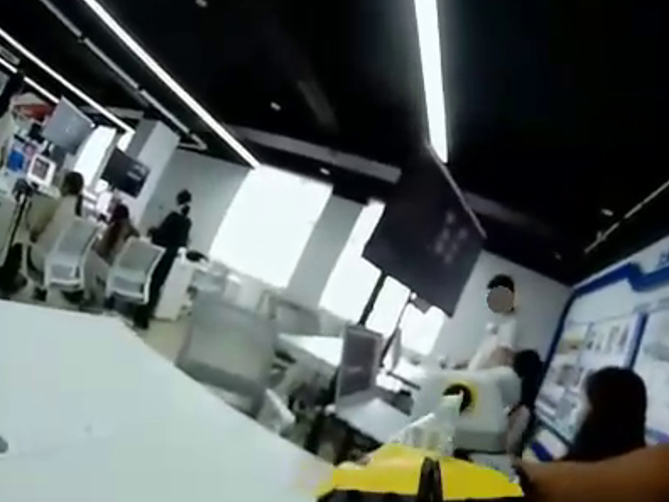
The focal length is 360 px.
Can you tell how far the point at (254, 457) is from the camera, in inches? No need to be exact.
roughly 27 in
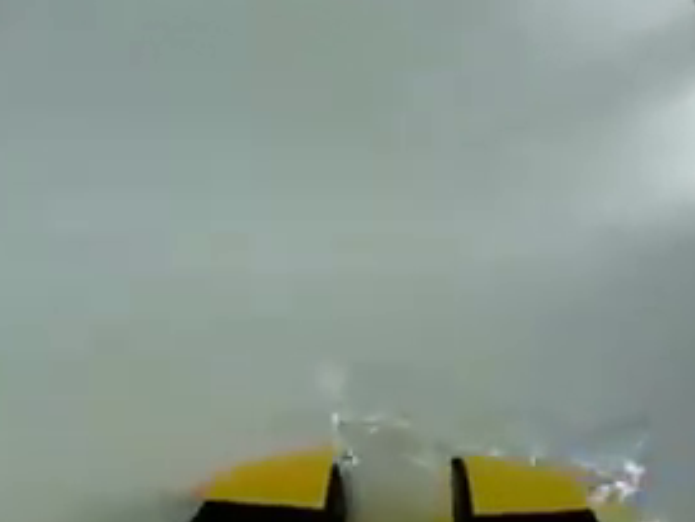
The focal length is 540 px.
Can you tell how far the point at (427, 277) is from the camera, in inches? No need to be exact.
roughly 6 in
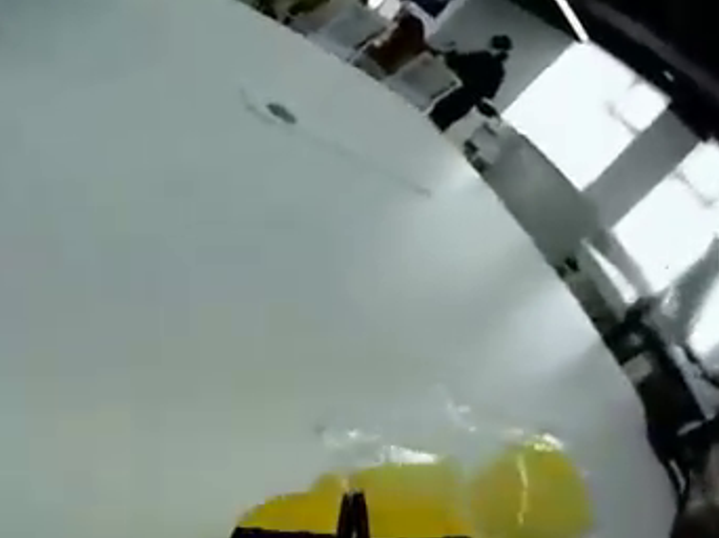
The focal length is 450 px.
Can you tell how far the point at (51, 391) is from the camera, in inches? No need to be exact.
roughly 5 in
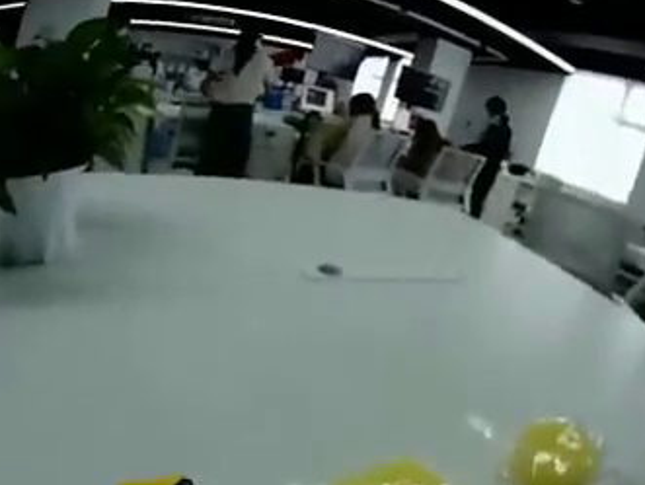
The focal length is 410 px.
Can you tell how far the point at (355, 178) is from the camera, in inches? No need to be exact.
roughly 113 in
